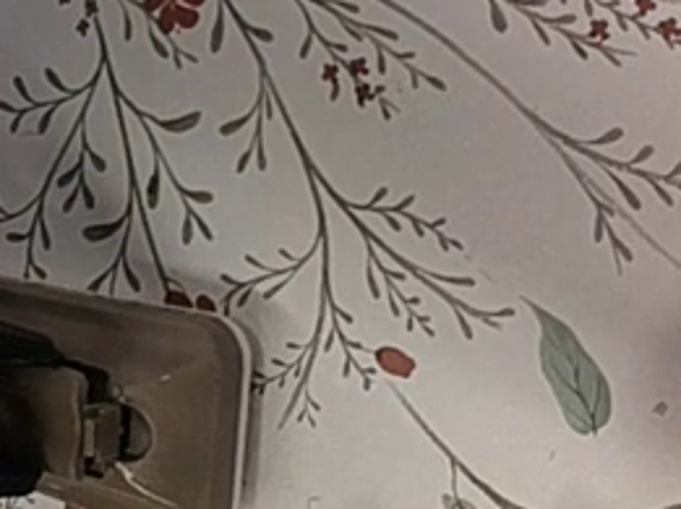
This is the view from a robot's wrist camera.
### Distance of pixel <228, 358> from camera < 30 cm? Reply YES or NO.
YES.

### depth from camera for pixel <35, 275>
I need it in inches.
8.4

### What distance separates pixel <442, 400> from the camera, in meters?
0.173

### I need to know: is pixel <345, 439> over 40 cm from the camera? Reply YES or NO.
NO.

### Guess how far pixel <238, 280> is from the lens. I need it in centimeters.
19.0

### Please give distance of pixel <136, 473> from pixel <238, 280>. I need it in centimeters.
4.6

